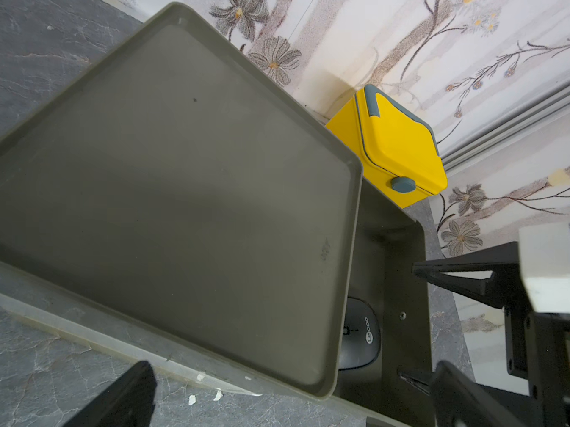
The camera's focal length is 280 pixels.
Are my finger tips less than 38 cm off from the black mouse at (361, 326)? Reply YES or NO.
YES

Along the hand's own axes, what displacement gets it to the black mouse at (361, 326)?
right 6.2 cm / down 10.5 cm / forward 11.8 cm

